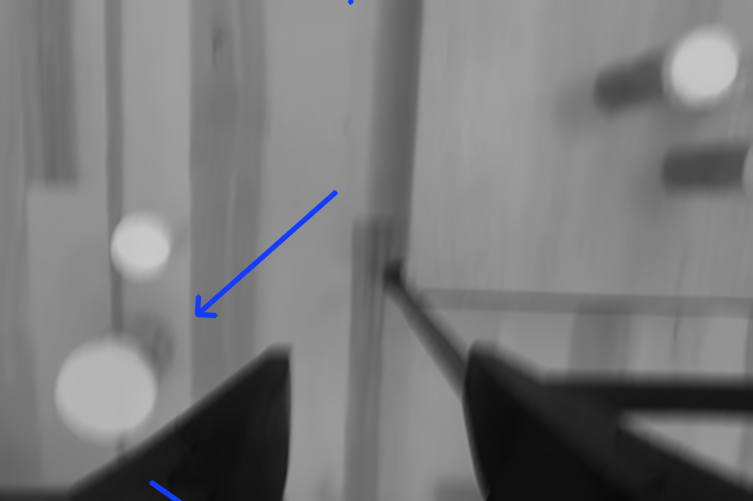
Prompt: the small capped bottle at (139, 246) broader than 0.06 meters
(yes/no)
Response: No

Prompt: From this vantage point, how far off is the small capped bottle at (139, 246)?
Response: It's 0.262 meters away.

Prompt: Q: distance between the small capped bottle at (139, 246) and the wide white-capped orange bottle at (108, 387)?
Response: Roughly 0.066 meters in a straight line.

